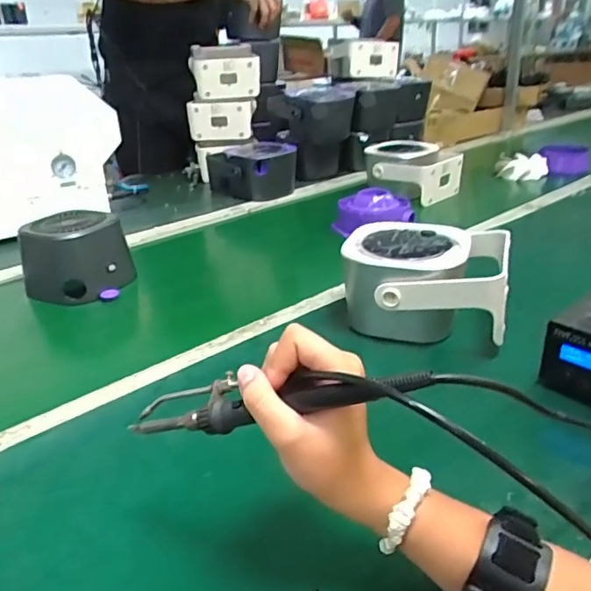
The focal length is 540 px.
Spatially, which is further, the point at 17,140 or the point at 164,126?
the point at 164,126

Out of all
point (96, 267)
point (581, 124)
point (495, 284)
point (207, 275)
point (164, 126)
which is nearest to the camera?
point (495, 284)

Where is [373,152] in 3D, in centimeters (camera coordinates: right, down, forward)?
(18.1, -33.4, 125.4)

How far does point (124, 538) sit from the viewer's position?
394 millimetres

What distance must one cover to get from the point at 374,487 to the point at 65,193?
942mm

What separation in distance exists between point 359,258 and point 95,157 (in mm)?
686

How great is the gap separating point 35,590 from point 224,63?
118.7 cm

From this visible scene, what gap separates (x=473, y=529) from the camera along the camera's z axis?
308 millimetres

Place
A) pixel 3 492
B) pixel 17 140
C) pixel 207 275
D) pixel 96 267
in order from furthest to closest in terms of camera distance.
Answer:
pixel 207 275, pixel 17 140, pixel 96 267, pixel 3 492

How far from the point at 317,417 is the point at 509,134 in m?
2.049

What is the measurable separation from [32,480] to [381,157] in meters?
0.997

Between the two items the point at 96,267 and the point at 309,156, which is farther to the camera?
the point at 309,156

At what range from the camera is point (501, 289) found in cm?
56.3

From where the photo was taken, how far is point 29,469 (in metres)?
0.453

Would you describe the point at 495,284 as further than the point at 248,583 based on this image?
Yes

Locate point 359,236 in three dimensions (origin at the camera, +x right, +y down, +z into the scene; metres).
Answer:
(0.081, -0.075, 0.682)

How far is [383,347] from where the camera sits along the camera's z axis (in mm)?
673

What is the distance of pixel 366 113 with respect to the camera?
136.8cm

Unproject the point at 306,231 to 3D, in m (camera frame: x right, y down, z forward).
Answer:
(0.026, -0.152, 1.283)

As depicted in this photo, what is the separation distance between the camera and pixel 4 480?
0.441 metres

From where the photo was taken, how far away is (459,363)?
62.3 centimetres

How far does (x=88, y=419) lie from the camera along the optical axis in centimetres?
50.4

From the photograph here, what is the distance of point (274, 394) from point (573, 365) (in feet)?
1.146
